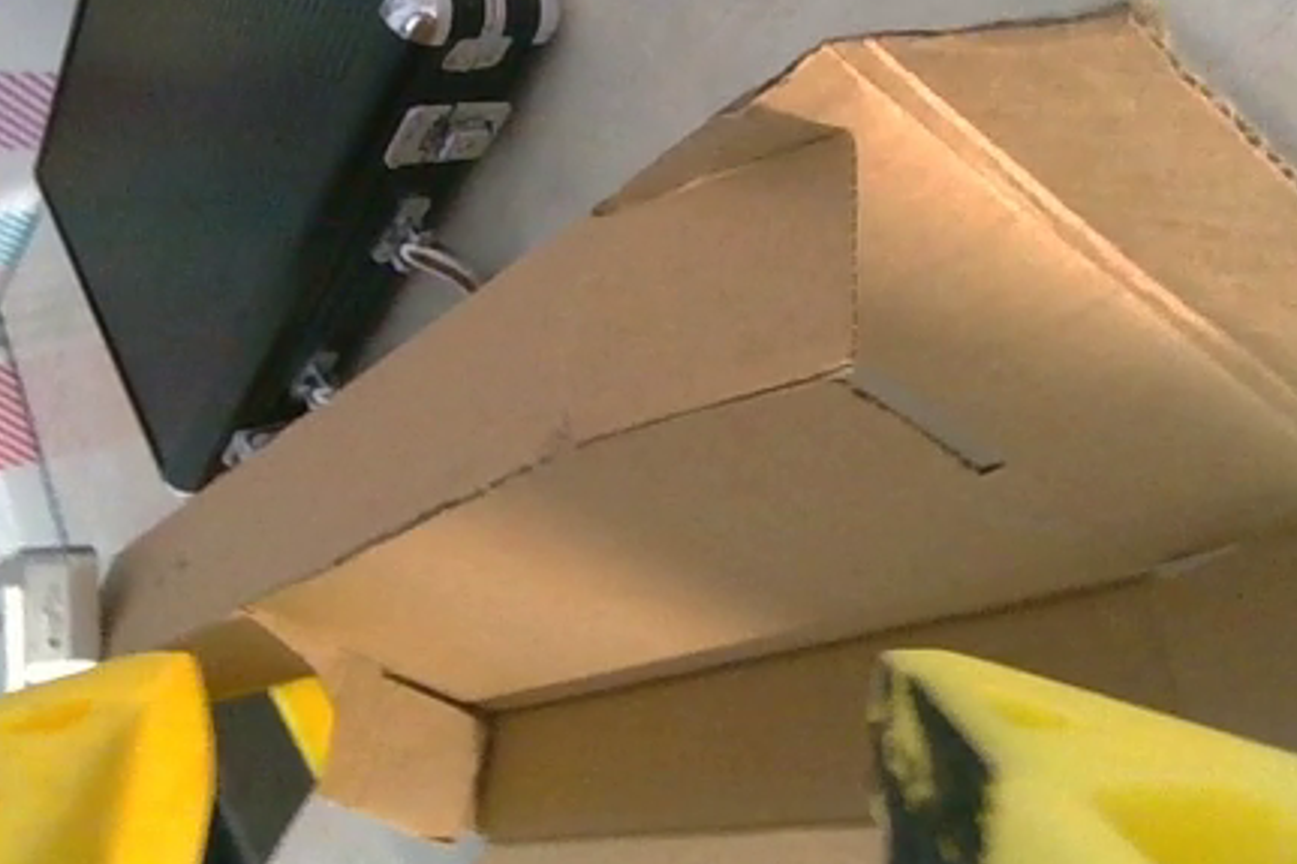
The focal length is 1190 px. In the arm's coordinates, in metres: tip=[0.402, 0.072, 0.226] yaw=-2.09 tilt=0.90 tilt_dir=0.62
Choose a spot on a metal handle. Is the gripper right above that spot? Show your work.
Metal handle: at (440, 263)
Where the gripper would land: (1273, 384)
Gap right in the image ≈ -0.270 m
Gap up in the image ≈ -0.003 m
Image right, in the arm's axes = (cos(yaw), sin(yaw)) = (cos(-2.09), sin(-2.09)) = (-0.496, -0.868)
Image up, in the arm's axes = (-sin(yaw), cos(yaw)) = (0.868, -0.496)
Move = gap right · image right + gap up · image up = -0.270 · (-0.496, -0.868) + (-0.003) · (0.868, -0.496) = (0.131, 0.236) m
Goal = tip + move = (0.402, 0.072) + (0.131, 0.236) = (0.533, 0.308) m
Length of the move = √(0.131² + 0.236²) = 0.270 m
Lined up (within 0.02 m)? 0.270 ≥ 0.02, so no
